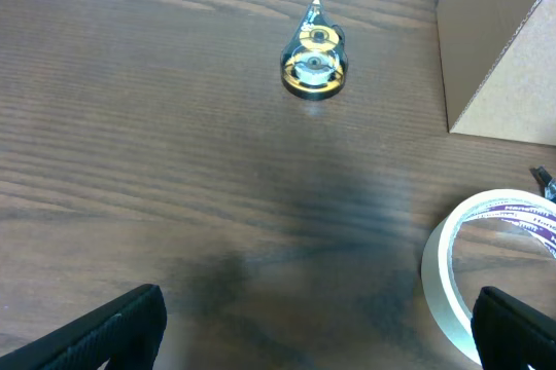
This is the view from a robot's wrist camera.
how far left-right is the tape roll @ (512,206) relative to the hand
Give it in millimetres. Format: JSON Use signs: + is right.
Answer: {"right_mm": 108}
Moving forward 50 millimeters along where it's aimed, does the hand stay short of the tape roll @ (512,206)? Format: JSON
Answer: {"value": true}
